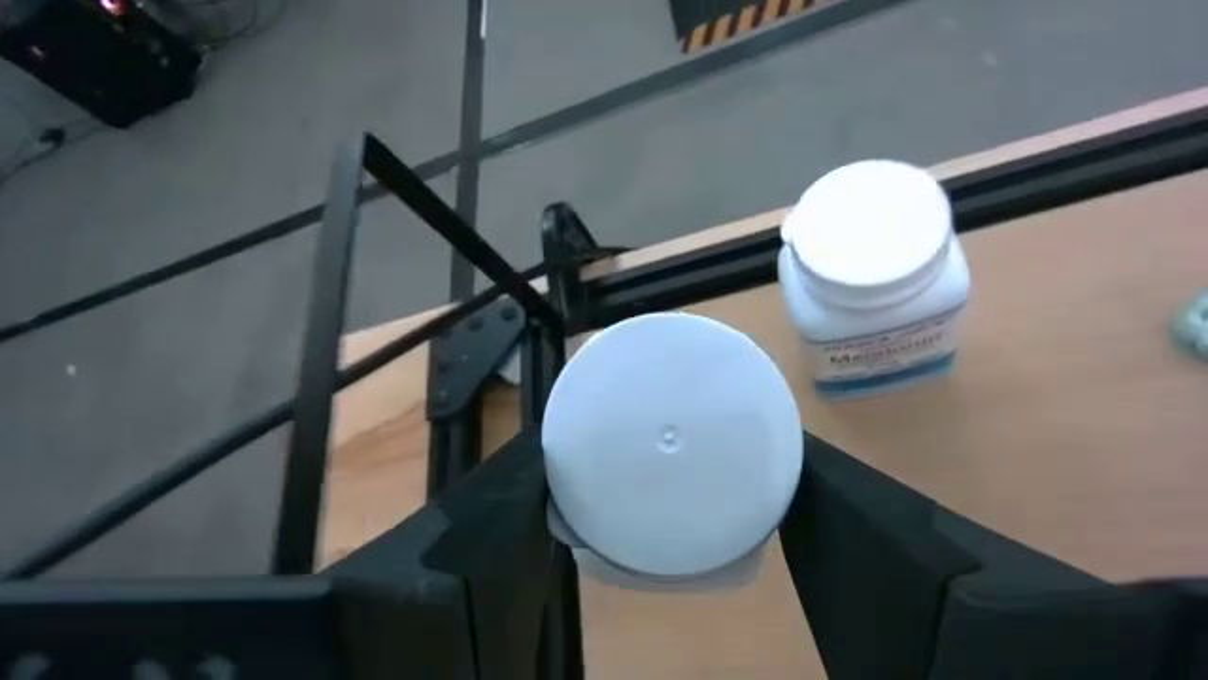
- Relative to the white cap near (672,444), does the white-capped bottle near (874,271) belong to the foreground or the background of the shot?
= the background
- To stop the white-capped bottle near (874,271) from being pushed sideways into the white cap near (672,444), which side of the white-capped bottle near (874,271) should a stopper go on, left or right, as the camera sees it?
= left
- Suppose the frame were flipped horizontally; would the white cap near (672,444) then be rightward of the white-capped bottle near (874,271)?
= yes
- If the two objects were actually the same size, which would look bigger in the image, the white-capped bottle near (874,271) or the white cap near (672,444)?
= the white cap
